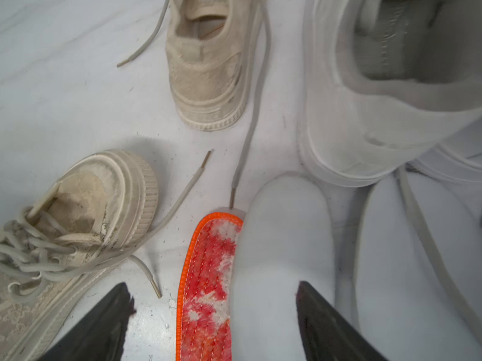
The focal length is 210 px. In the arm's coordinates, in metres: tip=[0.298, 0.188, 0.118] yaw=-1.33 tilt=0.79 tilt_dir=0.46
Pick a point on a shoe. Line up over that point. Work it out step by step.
Shoe: at (394, 82)
Where the gripper would land: (234, 272)
Offset right in the picture ≈ 0.086 m
Offset up in the picture ≈ 0.088 m
Picture right, in the arm's axes = (cos(yaw), sin(yaw)) = (cos(-1.33), sin(-1.33)) = (0.238, -0.971)
Picture up, in the arm's axes = (-sin(yaw), cos(yaw)) = (0.971, 0.238)
Move = offset right × picture right + offset up × picture up = 0.086 × (0.238, -0.971) + 0.088 × (0.971, 0.238) = (0.106, -0.063) m
Target = tip + move = (0.298, 0.188) + (0.106, -0.063) = (0.404, 0.125) m
Length of the move = √(0.106² + (-0.063)²) = 0.123 m
Lined up before moving (within 0.02 m)? 0.123 ≥ 0.02, so no
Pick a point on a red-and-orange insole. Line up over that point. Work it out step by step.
Red-and-orange insole: at (204, 336)
Where the gripper would land: (234, 272)
Offset right in the picture ≈ -0.027 m
Offset up in the picture ≈ -0.048 m
Picture right, in the arm's axes = (cos(yaw), sin(yaw)) = (cos(-1.33), sin(-1.33)) = (0.238, -0.971)
Picture up, in the arm's axes = (-sin(yaw), cos(yaw)) = (0.971, 0.238)
Move = offset right × picture right + offset up × picture up = -0.027 × (0.238, -0.971) + (-0.048) × (0.971, 0.238) = (-0.053, 0.015) m
Target = tip + move = (0.298, 0.188) + (-0.053, 0.015) = (0.245, 0.203) m
Length of the move = √((-0.053)² + 0.015²) = 0.055 m
Lined up before moving (within 0.02 m)? 0.055 ≥ 0.02, so no
